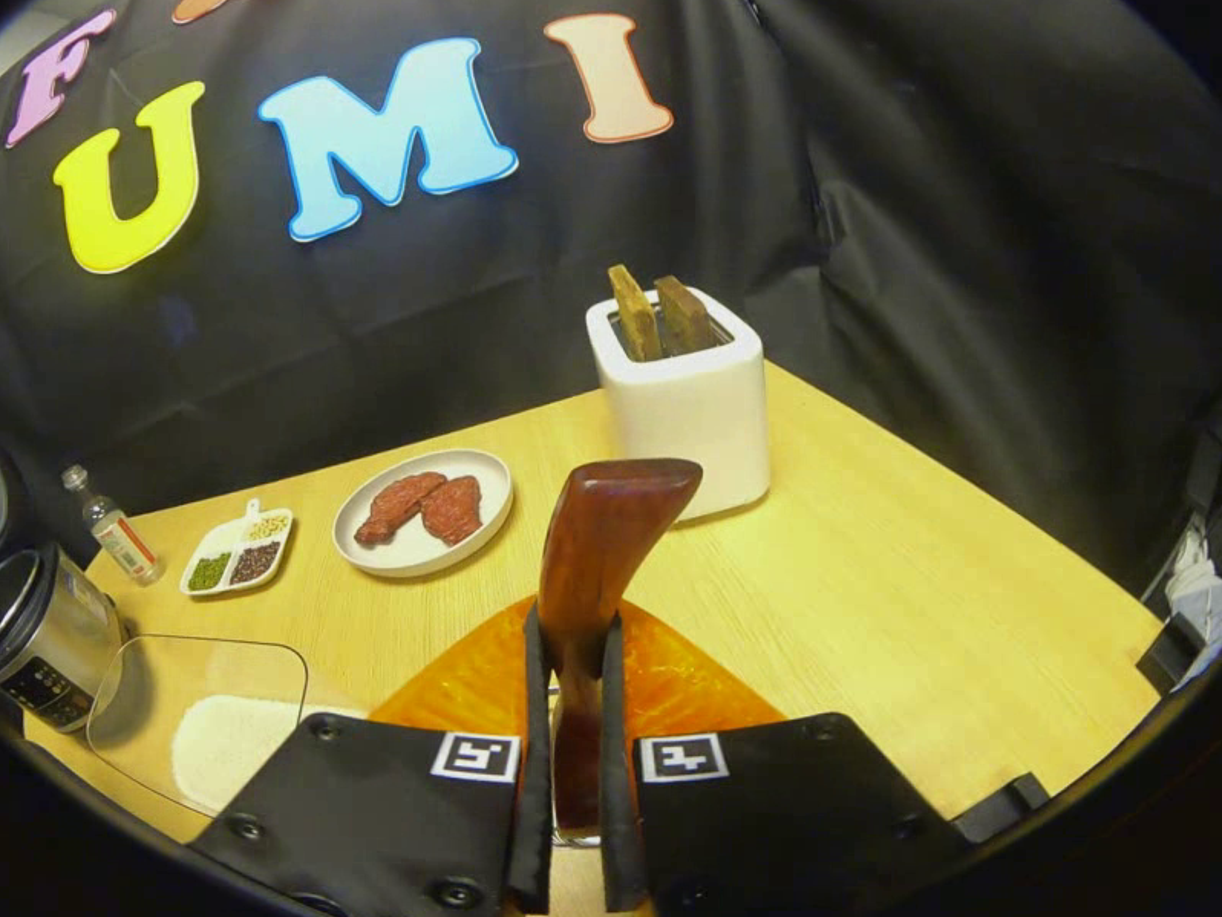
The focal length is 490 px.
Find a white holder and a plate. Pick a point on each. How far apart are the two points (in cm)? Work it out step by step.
White holder: at (685, 401), depth ~ 33.0 cm
Plate: at (412, 554), depth ~ 44.5 cm
Difference in the image plane ~ 29.5 cm
Depth difference = 44.5 - 33.0 = 11.5 cm
Total distance = sqrt(difference in the image plane**2 + depth difference**2) = sqrt(29.5**2 + 11.5**2) = 31.7 cm
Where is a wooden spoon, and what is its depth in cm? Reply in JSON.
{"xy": [624, 496], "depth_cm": 9.4}
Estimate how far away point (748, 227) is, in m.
0.776
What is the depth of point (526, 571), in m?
0.395
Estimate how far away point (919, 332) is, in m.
0.640
